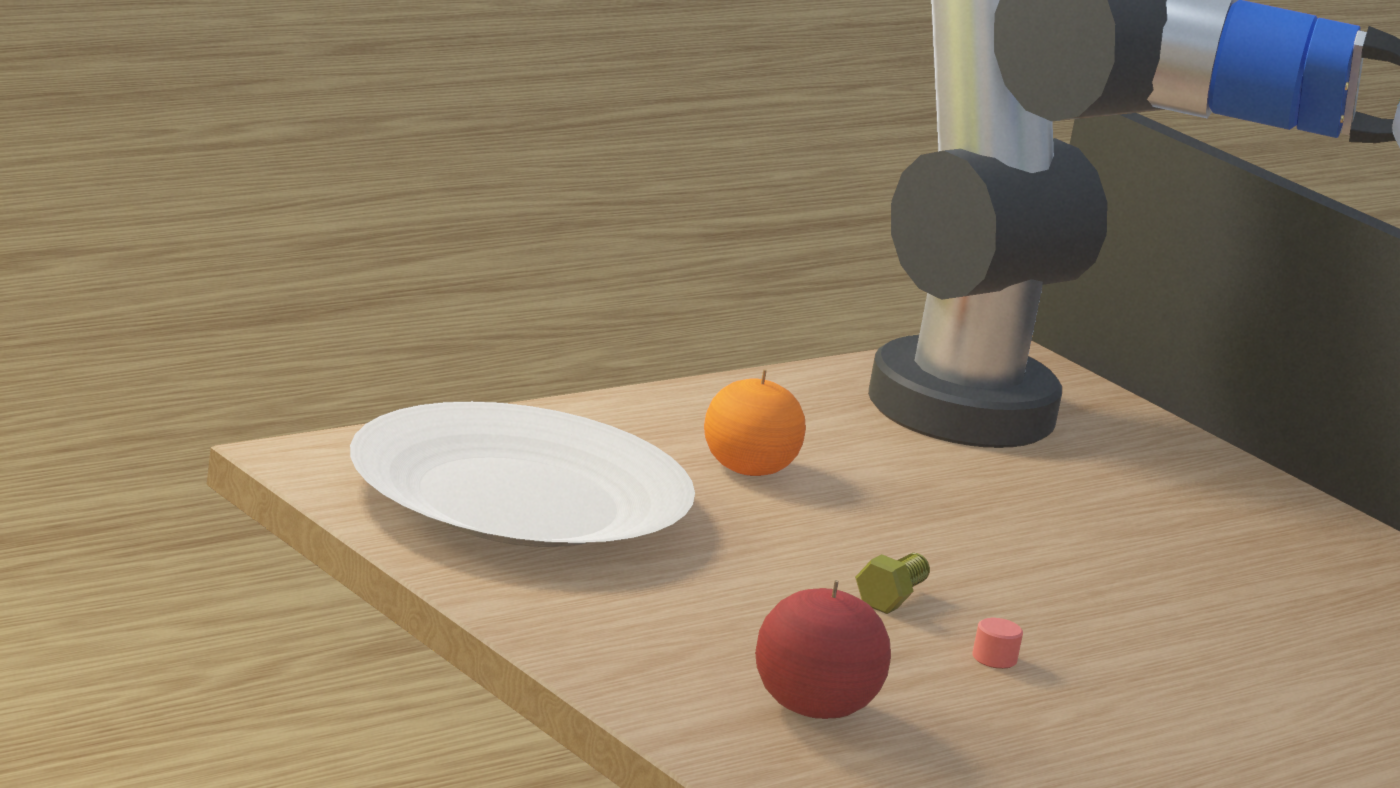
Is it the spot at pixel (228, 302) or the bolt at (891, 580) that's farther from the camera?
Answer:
the spot at pixel (228, 302)
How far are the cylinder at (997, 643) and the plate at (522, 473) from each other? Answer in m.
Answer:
about 0.36 meters
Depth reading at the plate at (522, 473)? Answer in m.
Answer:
about 2.29 meters
